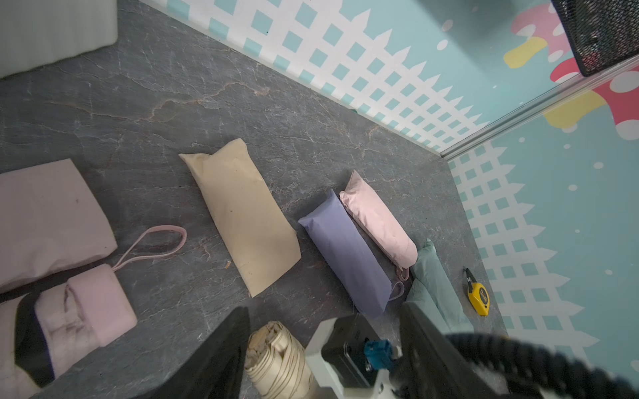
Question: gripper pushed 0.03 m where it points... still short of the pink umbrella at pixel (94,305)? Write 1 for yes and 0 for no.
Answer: 1

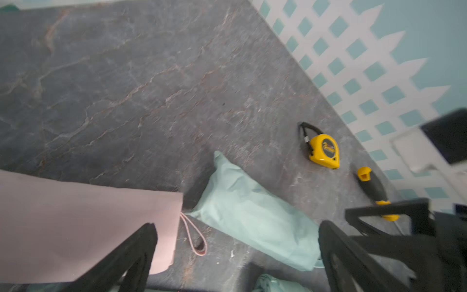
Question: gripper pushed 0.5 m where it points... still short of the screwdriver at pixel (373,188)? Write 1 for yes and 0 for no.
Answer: 0

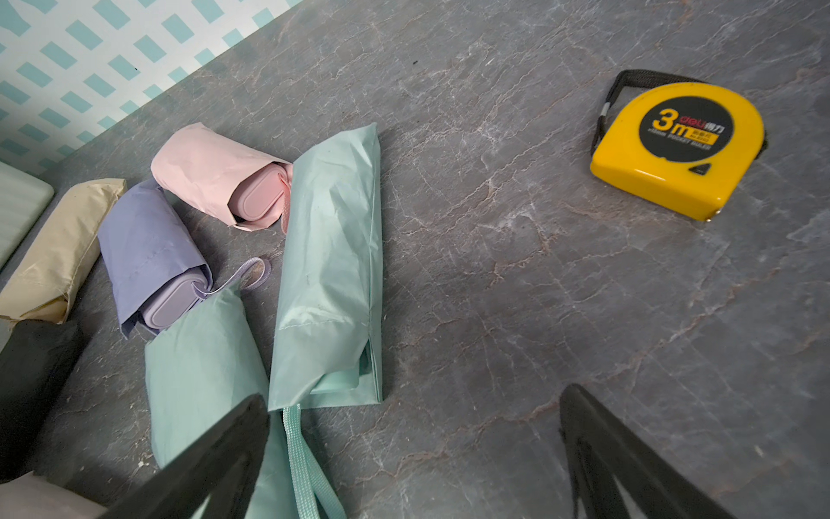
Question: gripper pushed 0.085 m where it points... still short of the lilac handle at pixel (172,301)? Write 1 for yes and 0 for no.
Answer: 1

